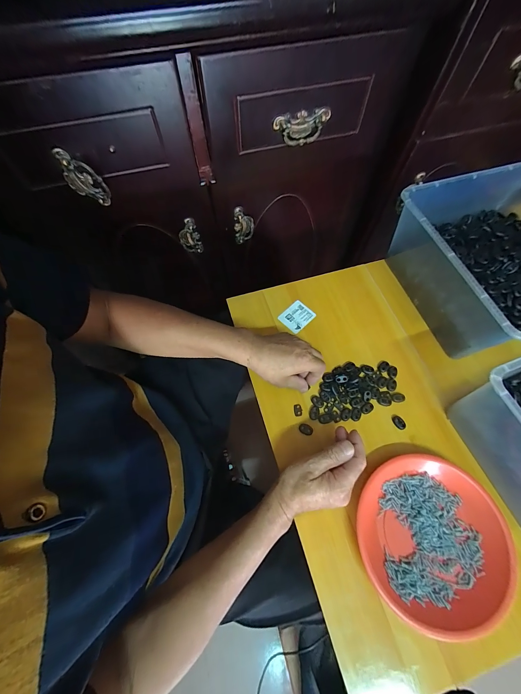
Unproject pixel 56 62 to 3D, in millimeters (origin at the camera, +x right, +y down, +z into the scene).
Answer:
(-216, -301, 289)

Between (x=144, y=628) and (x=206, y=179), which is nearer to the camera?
(x=144, y=628)

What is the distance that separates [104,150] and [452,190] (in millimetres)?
563

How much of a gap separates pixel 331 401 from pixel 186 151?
448 millimetres

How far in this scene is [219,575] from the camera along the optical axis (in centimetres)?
30.8

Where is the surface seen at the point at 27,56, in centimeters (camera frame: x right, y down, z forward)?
(-23.7, -29.6, 27.9)

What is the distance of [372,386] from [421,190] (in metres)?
0.35

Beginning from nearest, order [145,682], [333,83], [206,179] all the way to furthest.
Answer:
[145,682], [333,83], [206,179]

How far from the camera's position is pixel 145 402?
0.41m

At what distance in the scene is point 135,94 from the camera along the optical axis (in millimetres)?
333

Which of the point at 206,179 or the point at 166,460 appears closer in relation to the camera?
the point at 166,460

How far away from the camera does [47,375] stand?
0.752 ft

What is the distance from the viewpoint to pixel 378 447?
42.3 cm

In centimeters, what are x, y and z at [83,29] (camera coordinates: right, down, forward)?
(-17.6, -31.6, 27.2)

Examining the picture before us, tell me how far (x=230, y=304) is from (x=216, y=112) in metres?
0.29

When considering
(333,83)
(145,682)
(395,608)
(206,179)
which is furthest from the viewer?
(206,179)

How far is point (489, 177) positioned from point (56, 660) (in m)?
0.82

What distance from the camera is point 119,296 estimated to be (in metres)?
0.39

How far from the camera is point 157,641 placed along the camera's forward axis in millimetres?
277

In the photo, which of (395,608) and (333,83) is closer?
(395,608)

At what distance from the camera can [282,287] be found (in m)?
0.55

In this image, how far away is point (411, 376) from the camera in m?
0.49

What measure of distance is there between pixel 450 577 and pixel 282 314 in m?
0.45
